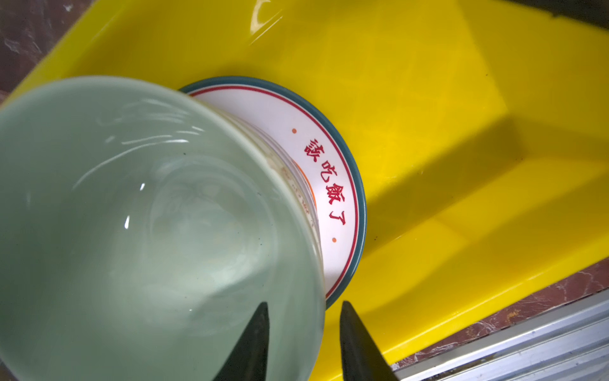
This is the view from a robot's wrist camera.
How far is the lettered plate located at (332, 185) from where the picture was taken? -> 6.7in
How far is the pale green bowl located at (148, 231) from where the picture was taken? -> 5.4in
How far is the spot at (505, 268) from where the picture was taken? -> 5.0in
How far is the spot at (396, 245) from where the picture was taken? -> 8.0in
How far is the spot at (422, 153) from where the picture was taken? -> 7.7in
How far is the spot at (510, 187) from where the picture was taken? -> 6.8in
